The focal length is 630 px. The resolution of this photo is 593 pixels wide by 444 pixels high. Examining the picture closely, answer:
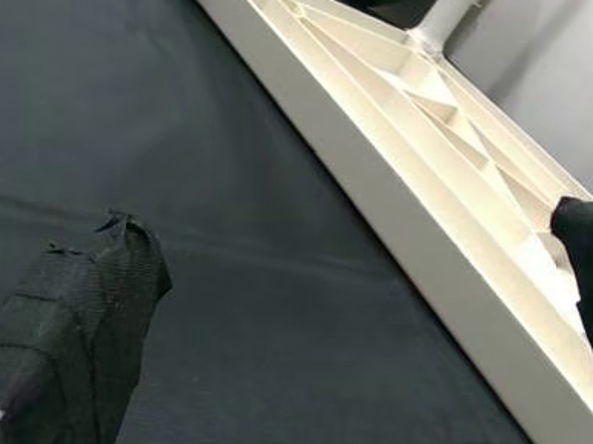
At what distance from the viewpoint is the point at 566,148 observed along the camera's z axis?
0.764 metres

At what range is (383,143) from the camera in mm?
395

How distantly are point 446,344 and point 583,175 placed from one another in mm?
523

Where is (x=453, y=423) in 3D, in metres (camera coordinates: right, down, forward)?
(0.066, 0.084, 0.267)

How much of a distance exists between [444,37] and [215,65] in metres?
0.400

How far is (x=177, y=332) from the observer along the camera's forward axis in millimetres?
219

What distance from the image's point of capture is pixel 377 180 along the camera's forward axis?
359 mm

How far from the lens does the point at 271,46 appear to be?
428mm

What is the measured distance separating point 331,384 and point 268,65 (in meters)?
0.254

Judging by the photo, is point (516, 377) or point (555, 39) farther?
point (555, 39)

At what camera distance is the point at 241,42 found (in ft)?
1.469

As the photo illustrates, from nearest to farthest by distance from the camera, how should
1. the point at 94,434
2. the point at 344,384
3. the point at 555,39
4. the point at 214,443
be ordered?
the point at 94,434 → the point at 214,443 → the point at 344,384 → the point at 555,39

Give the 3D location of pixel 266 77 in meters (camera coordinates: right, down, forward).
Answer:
(-0.020, -0.100, 0.427)

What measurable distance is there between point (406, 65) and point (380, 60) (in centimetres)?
4.5

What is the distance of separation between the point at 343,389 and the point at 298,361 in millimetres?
20

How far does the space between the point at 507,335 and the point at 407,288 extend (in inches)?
2.22

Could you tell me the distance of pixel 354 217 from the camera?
0.360 m

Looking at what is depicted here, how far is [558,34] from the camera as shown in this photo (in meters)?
0.796

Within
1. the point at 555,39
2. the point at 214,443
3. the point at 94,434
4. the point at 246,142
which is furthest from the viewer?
the point at 555,39

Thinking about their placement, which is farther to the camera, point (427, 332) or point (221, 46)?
point (221, 46)

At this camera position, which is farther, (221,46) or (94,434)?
(221,46)

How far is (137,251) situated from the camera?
0.300ft

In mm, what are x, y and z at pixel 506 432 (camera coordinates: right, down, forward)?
(94, 94, 284)
